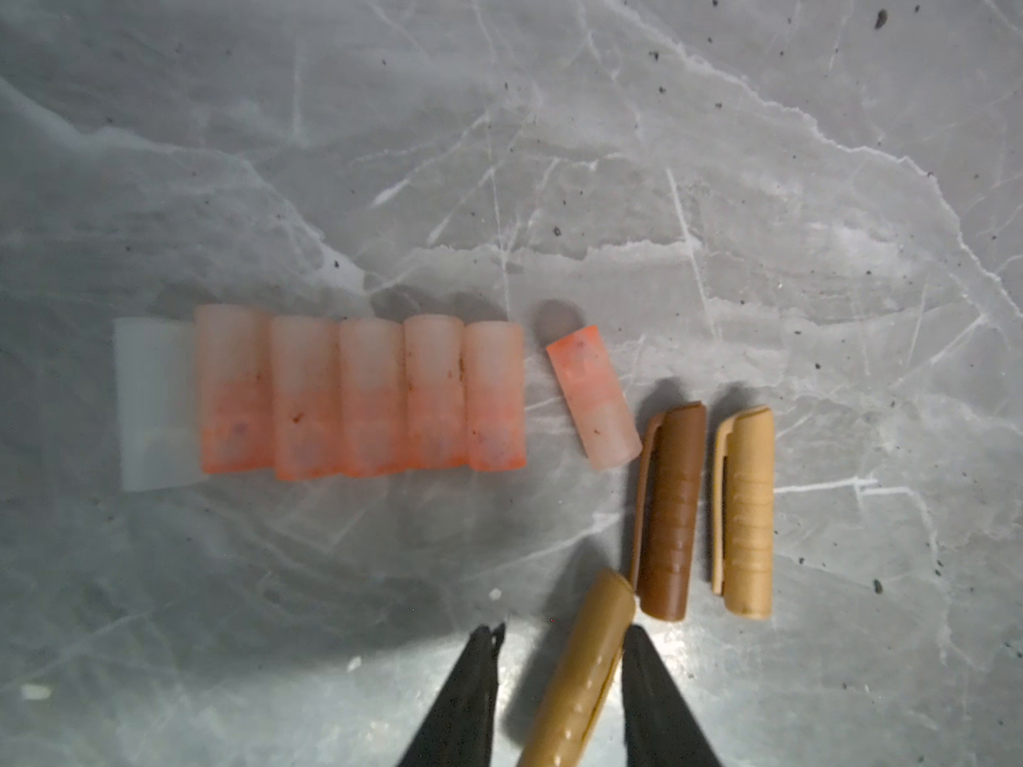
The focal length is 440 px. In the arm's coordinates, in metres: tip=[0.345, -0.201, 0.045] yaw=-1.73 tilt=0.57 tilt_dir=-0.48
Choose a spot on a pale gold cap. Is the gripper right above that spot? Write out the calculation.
Pale gold cap: pixel (748, 514)
Going straight down, the gripper lands at: (533, 598)
Gap right in the picture ≈ 0.062 m
Gap up in the picture ≈ 0.022 m
Picture right, in the arm's axes = (cos(yaw), sin(yaw)) = (cos(-1.73), sin(-1.73)) = (-0.159, -0.987)
Picture up, in the arm's axes = (-sin(yaw), cos(yaw)) = (0.987, -0.159)
Move = gap right × picture right + gap up × picture up = 0.062 × (-0.159, -0.987) + 0.022 × (0.987, -0.159) = (0.012, -0.065) m
Goal = tip + move = (0.345, -0.201) + (0.012, -0.065) = (0.357, -0.266) m
Length of the move = √(0.012² + (-0.065)²) = 0.066 m
Lined up (within 0.02 m)? 0.066 ≥ 0.02, so no
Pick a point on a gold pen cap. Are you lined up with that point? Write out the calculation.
Gold pen cap: pixel (580, 677)
Going straight down, the gripper lands at: (533, 598)
Gap right in the picture ≈ 0.012 m
Gap up in the picture ≈ -0.017 m
Picture right, in the arm's axes = (cos(yaw), sin(yaw)) = (cos(-1.73), sin(-1.73)) = (-0.159, -0.987)
Picture up, in the arm's axes = (-sin(yaw), cos(yaw)) = (0.987, -0.159)
Move = gap right × picture right + gap up × picture up = 0.012 × (-0.159, -0.987) + (-0.017) × (0.987, -0.159) = (-0.019, -0.009) m
Goal = tip + move = (0.345, -0.201) + (-0.019, -0.009) = (0.326, -0.210) m
Length of the move = √((-0.019)² + (-0.009)²) = 0.021 m
Lined up (within 0.02 m)? 0.021 ≥ 0.02, so no
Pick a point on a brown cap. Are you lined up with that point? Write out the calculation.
Brown cap: pixel (671, 510)
Going straight down, the gripper lands at: (533, 598)
Gap right in the picture ≈ 0.038 m
Gap up in the picture ≈ 0.024 m
Picture right, in the arm's axes = (cos(yaw), sin(yaw)) = (cos(-1.73), sin(-1.73)) = (-0.159, -0.987)
Picture up, in the arm's axes = (-sin(yaw), cos(yaw)) = (0.987, -0.159)
Move = gap right × picture right + gap up × picture up = 0.038 × (-0.159, -0.987) + 0.024 × (0.987, -0.159) = (0.018, -0.041) m
Goal = tip + move = (0.345, -0.201) + (0.018, -0.041) = (0.363, -0.242) m
Length of the move = √(0.018² + (-0.041)²) = 0.045 m
Lined up (within 0.02 m)? 0.045 ≥ 0.02, so no
